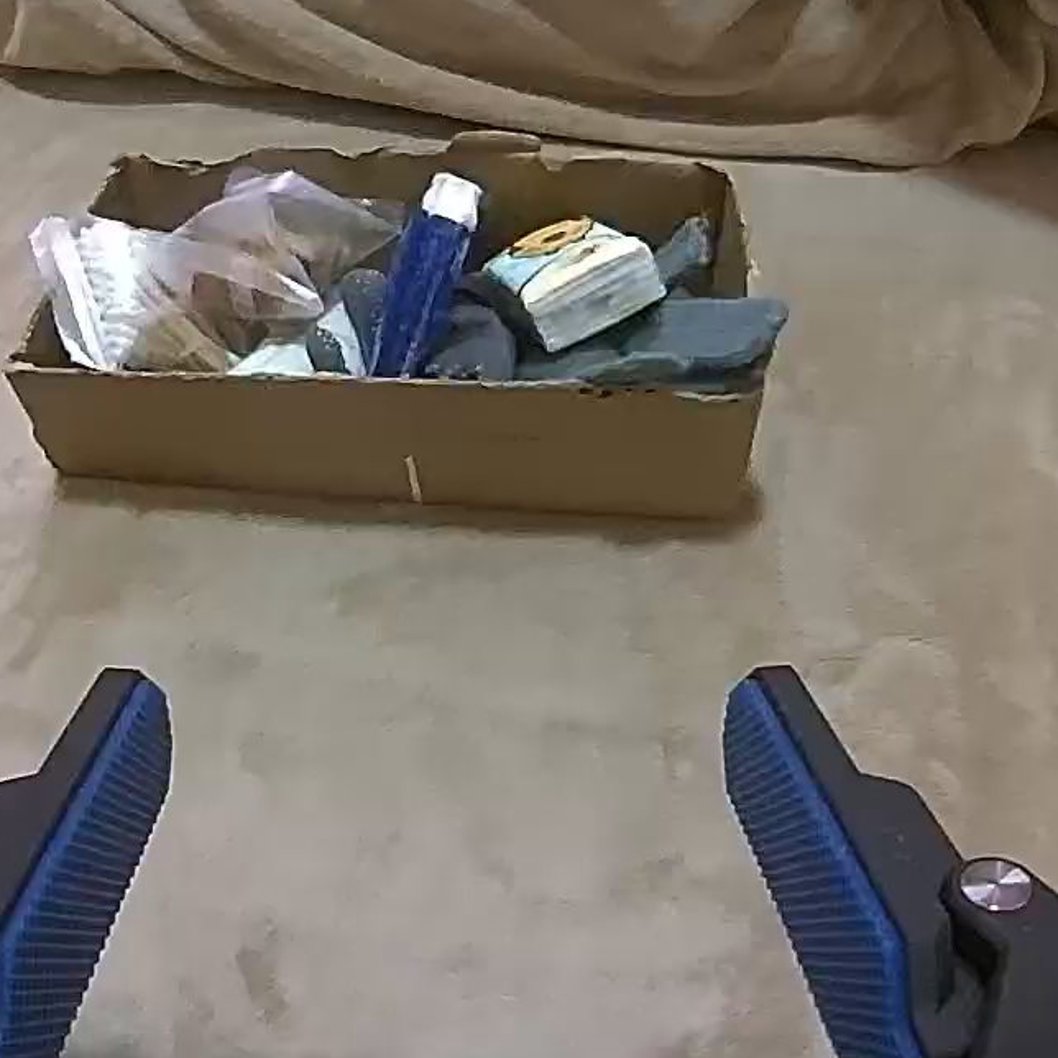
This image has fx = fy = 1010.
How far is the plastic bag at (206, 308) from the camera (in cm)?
36.3
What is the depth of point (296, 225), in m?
0.362
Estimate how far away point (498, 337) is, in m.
0.343
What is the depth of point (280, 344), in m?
0.359
